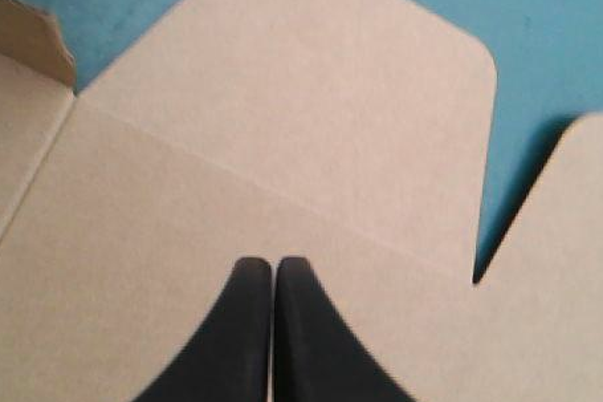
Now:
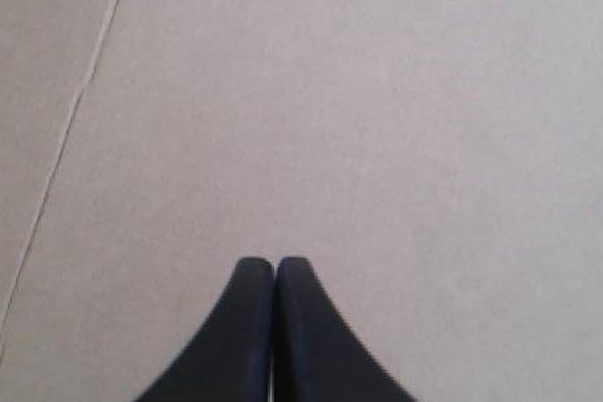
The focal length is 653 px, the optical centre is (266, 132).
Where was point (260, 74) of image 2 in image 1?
hidden
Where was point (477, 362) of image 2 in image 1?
out of view
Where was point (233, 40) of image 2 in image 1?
[127, 344]
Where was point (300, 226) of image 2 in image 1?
out of view
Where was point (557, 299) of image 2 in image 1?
out of view
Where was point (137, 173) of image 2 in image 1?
out of view
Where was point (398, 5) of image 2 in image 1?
hidden
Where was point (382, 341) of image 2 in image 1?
out of view
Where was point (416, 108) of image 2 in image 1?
out of view
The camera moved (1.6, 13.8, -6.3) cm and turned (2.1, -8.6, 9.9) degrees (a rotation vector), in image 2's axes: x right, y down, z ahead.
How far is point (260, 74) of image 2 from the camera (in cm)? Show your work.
Same point in image 1: hidden, so can't triangulate
Estimated depth ~ 31.2 cm
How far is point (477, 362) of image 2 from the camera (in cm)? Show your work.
Same point in image 1: out of view, so can't triangulate
Estimated depth ~ 30.9 cm
